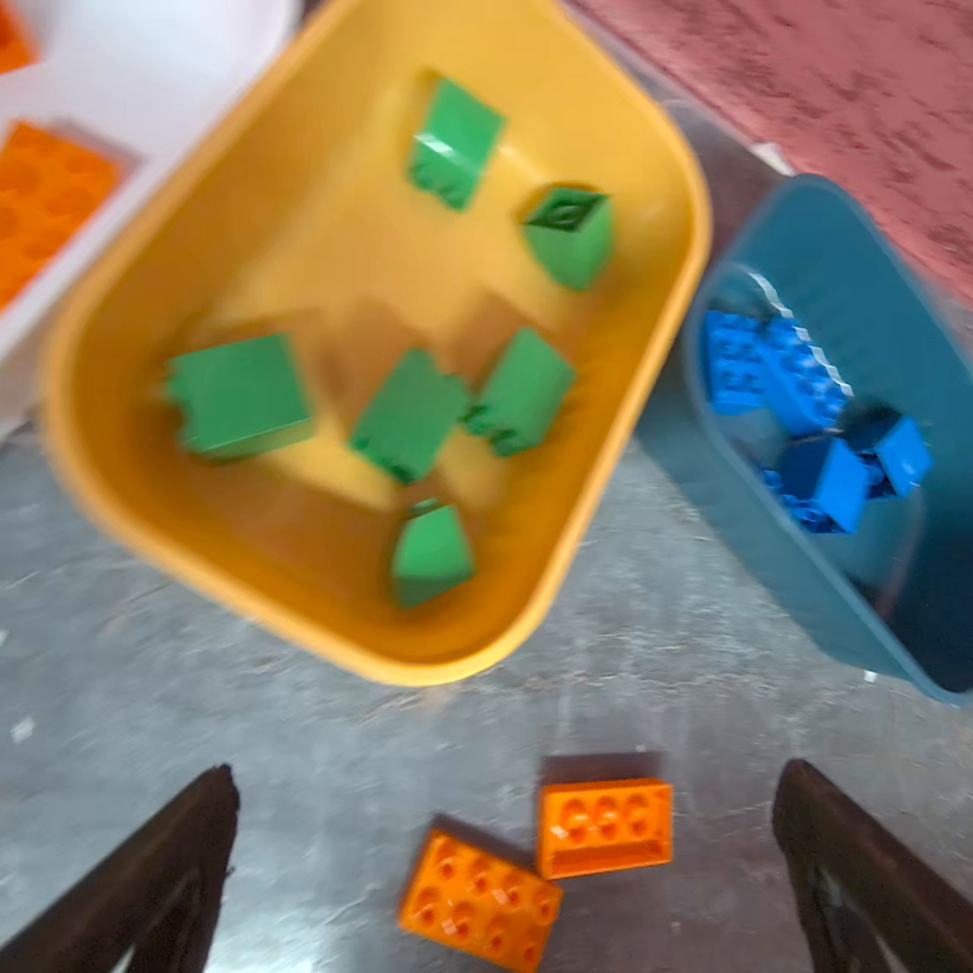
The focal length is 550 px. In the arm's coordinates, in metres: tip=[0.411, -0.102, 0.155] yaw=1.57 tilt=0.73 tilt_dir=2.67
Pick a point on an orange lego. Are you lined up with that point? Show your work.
Orange lego: at (476, 903)
Going straight down, the gripper lands at: (368, 675)
Offset right in the image ≈ 0.044 m
Offset up in the image ≈ -0.085 m
Image right, in the arm's axes = (cos(yaw), sin(yaw)) = (cos(1.57), sin(1.57)) = (0.001, 1.000)
Image up, in the arm's axes = (-sin(yaw), cos(yaw)) = (-1.000, 0.001)
Move = offset right × image right + offset up × image up = 0.044 × (0.001, 1.000) + (-0.085) × (-1.000, 0.001) = (0.085, 0.044) m
Target = tip + move = (0.411, -0.102) + (0.085, 0.044) = (0.496, -0.058) m
Distance to move = √(0.085² + 0.044²) = 0.096 m
Lined up (within 0.02 m)? 0.096 ≥ 0.02, so no
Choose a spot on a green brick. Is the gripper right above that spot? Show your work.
Green brick: at (455, 143)
Going straight down, the gripper lands at: (368, 675)
Offset right in the image ≈ 0.024 m
Offset up in the image ≈ 0.212 m
Image right, in the arm's axes = (cos(yaw), sin(yaw)) = (cos(1.57), sin(1.57)) = (0.001, 1.000)
Image up, in the arm's axes = (-sin(yaw), cos(yaw)) = (-1.000, 0.001)
Move = offset right × image right + offset up × image up = 0.024 × (0.001, 1.000) + 0.212 × (-1.000, 0.001) = (-0.212, 0.024) m
Target = tip + move = (0.411, -0.102) + (-0.212, 0.024) = (0.199, -0.078) m
Distance to move = √((-0.212)² + 0.024²) = 0.213 m
Lined up (within 0.02 m)? 0.213 ≥ 0.02, so no
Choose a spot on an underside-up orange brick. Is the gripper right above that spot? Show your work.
Underside-up orange brick: at (49, 180)
Going straight down, the gripper lands at: (368, 675)
Offset right in the image ≈ -0.116 m
Offset up in the image ≈ 0.161 m
Image right, in the arm's axes = (cos(yaw), sin(yaw)) = (cos(1.57), sin(1.57)) = (0.001, 1.000)
Image up, in the arm's axes = (-sin(yaw), cos(yaw)) = (-1.000, 0.001)
Move = offset right × image right + offset up × image up = -0.116 × (0.001, 1.000) + 0.161 × (-1.000, 0.001) = (-0.161, -0.116) m
Target = tip + move = (0.411, -0.102) + (-0.161, -0.116) = (0.250, -0.218) m
Distance to move = √((-0.161)² + (-0.116)²) = 0.198 m
Lined up (within 0.02 m)? 0.198 ≥ 0.02, so no
